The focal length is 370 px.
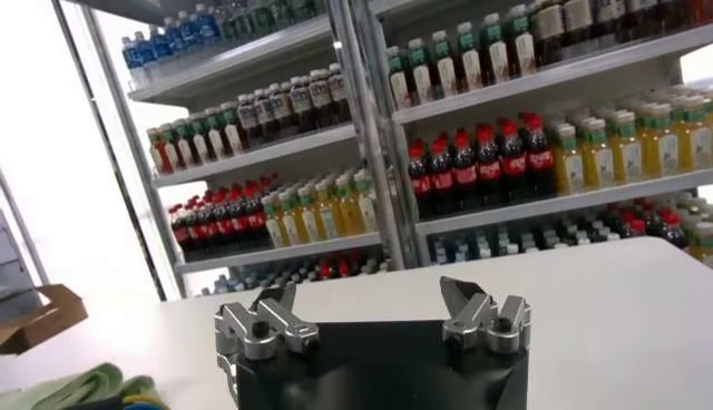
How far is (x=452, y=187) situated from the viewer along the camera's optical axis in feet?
3.777

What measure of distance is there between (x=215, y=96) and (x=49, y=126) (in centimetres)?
151.8

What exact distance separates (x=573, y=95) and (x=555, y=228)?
18.80 inches

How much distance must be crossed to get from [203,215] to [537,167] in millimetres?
1174

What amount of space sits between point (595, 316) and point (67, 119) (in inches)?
115.01

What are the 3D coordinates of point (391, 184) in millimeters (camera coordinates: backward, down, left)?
(-1104, -75, -93)

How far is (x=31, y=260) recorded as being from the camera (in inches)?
104.96

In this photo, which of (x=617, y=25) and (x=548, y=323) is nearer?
(x=548, y=323)

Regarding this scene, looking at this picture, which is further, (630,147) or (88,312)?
(88,312)

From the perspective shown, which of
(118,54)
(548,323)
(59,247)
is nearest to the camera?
(548,323)

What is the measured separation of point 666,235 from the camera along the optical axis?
1011 millimetres

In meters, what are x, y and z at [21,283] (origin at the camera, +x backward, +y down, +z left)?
(-2.667, 0.538, 2.464)

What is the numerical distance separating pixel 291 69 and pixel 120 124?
133.8 cm

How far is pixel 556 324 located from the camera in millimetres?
415

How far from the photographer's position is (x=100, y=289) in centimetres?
258.3

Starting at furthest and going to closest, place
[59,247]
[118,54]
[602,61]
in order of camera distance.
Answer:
[59,247] > [118,54] > [602,61]

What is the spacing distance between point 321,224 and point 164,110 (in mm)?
1389

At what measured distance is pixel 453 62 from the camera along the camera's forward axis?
3.664 ft

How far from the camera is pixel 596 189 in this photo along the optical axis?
103.7 centimetres

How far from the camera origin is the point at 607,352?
14.01 inches

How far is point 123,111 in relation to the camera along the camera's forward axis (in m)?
2.157

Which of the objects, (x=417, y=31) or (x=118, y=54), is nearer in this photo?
(x=417, y=31)

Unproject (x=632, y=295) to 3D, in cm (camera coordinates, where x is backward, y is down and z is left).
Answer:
(-42.9, 10.1, -31.8)
